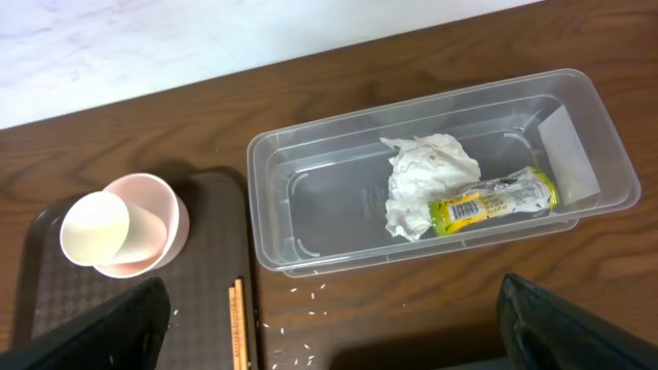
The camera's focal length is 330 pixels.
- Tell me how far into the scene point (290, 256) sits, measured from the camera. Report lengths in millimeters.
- 385mm
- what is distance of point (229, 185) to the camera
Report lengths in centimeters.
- 42.5cm
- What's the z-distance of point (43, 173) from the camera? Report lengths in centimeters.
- 47.8cm
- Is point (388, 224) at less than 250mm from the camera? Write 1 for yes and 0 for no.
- 0
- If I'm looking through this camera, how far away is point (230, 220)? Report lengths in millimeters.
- 411mm
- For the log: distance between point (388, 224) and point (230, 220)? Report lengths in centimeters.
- 19.0cm
